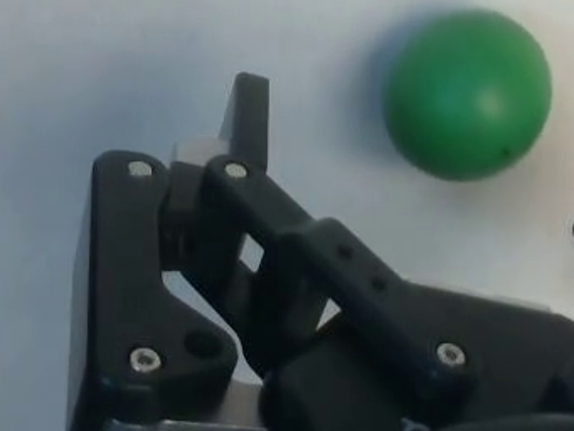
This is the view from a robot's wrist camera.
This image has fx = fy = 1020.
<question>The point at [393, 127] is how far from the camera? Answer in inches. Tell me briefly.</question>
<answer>From the lens, the point at [393, 127] is about 10.6 in away.</answer>
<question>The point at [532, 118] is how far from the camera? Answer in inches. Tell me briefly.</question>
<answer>From the lens, the point at [532, 118] is about 10.0 in away.</answer>
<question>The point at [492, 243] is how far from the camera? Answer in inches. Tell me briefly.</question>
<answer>From the lens, the point at [492, 243] is about 12.7 in away.</answer>
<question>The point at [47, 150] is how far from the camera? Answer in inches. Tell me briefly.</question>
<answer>From the lens, the point at [47, 150] is about 12.6 in away.</answer>
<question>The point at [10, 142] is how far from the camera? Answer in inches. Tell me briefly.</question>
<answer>From the lens, the point at [10, 142] is about 12.6 in away.</answer>
